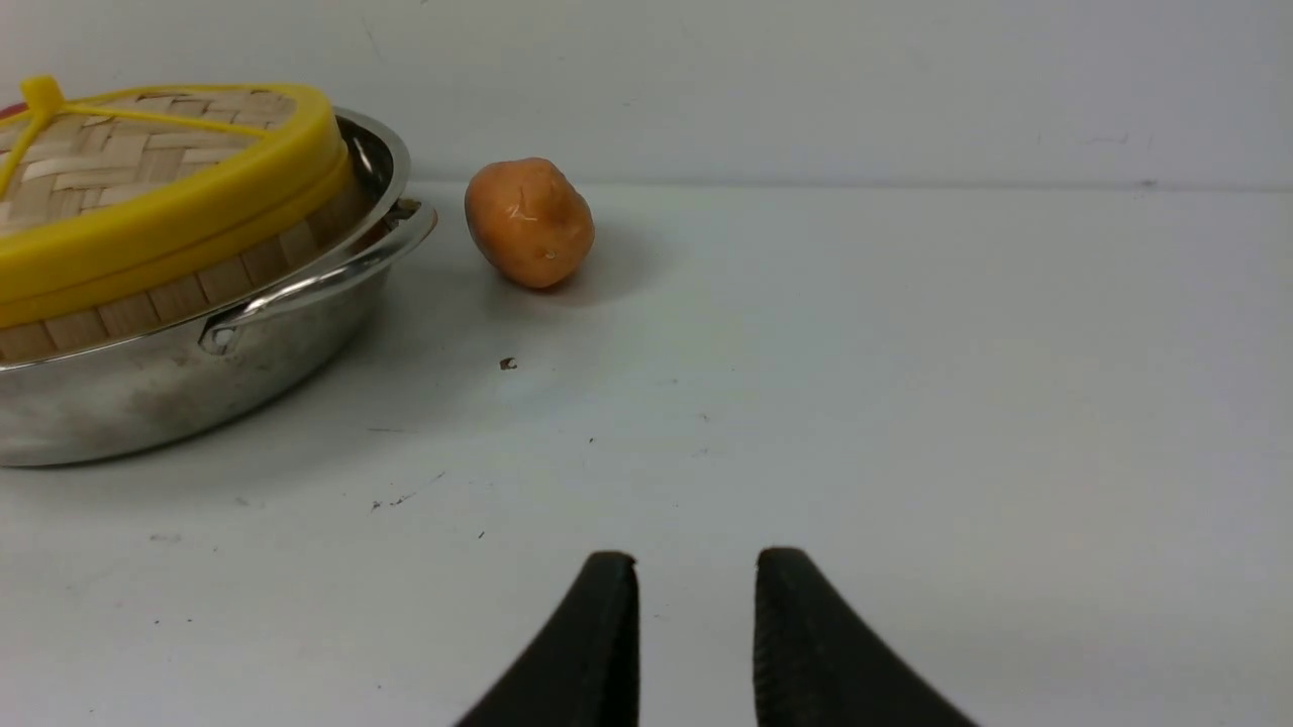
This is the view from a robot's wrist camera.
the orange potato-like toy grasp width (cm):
7.0
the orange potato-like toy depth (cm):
44.5
